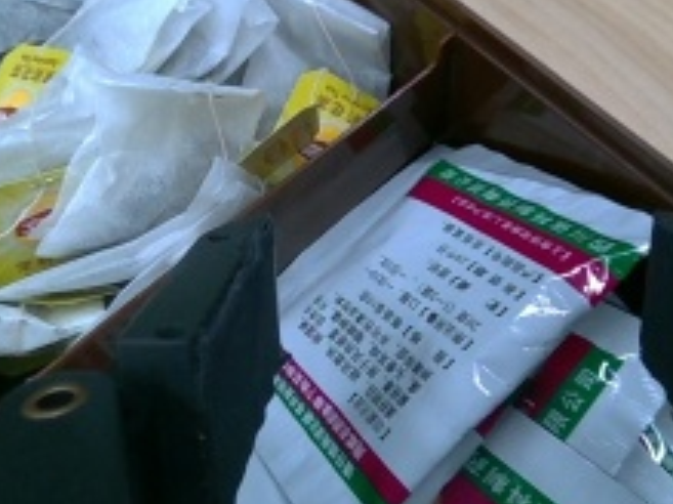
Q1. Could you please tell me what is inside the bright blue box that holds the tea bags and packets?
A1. The box holding the tea bags and packets is actually brown, not bright blue.

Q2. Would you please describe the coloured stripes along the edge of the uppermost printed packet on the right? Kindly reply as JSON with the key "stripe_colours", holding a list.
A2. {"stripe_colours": ["green", "dark pink"]}

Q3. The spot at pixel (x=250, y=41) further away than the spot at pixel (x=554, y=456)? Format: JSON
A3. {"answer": true}

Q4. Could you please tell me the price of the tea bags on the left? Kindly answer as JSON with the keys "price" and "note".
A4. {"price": null, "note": "The price can't be told from this photo."}

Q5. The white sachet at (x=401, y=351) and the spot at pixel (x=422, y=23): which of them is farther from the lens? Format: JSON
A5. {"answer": "spot at pixel (x=422, y=23)"}

